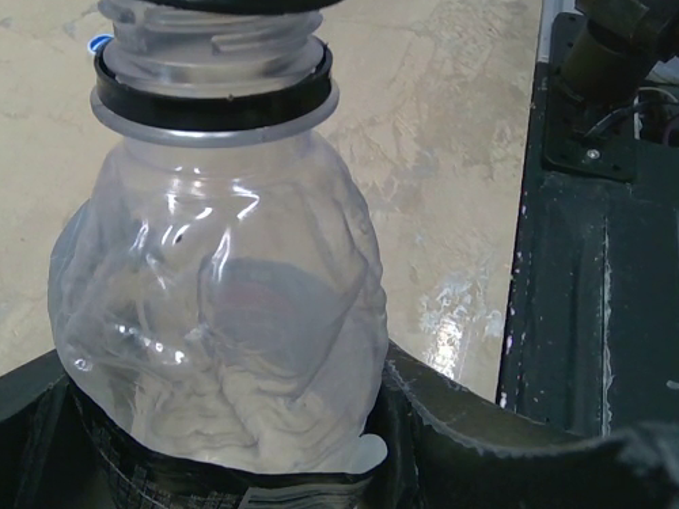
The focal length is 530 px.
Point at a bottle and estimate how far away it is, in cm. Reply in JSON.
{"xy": [220, 321], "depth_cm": 6.8}
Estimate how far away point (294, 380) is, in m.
0.072
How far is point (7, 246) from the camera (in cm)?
40.4
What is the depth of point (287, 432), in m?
0.075
